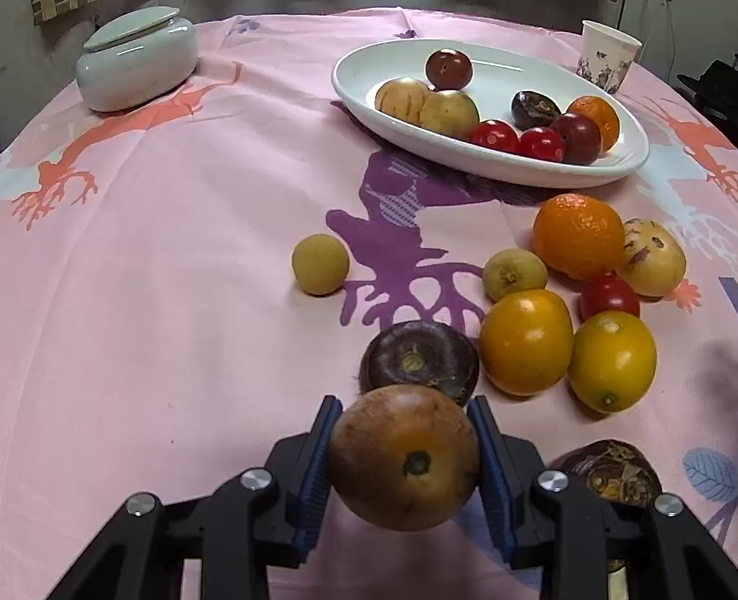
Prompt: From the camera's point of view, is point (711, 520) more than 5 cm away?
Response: yep

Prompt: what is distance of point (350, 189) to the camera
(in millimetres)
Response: 219 mm

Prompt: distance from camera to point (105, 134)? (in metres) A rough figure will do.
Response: 0.27 m

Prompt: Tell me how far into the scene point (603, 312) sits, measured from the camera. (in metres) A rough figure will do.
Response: 0.14 m

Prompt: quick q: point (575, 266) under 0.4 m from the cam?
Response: yep

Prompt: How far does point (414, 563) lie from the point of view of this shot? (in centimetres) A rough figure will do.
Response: 11 cm

